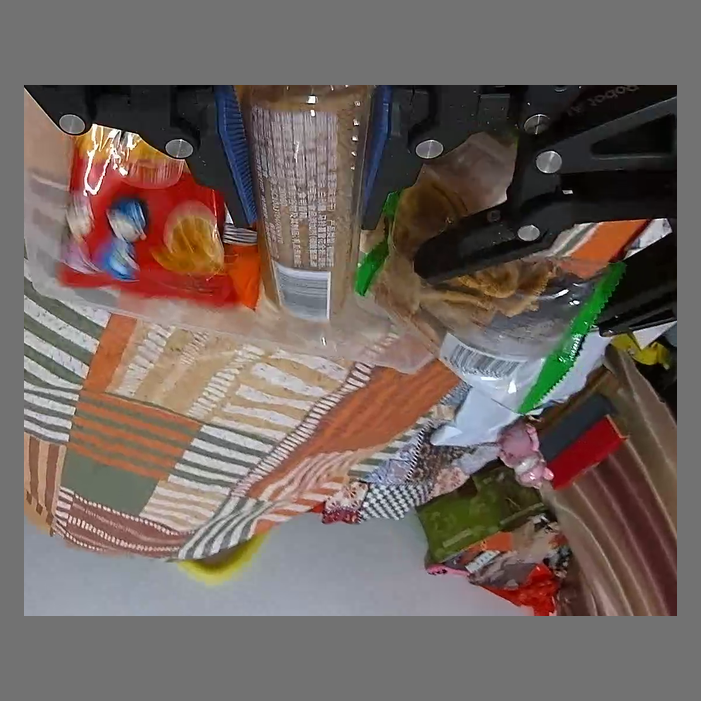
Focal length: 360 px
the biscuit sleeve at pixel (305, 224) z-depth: 10.1 centimeters
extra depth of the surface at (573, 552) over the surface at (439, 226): 118.2 centimeters
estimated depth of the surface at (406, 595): 136.8 centimeters
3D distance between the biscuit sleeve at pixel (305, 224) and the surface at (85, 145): 9.0 centimeters
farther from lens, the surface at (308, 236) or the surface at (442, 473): The surface at (442, 473)
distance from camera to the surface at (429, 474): 96.8 centimeters
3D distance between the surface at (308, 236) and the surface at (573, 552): 195.1 centimeters
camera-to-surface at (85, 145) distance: 8.8 centimeters
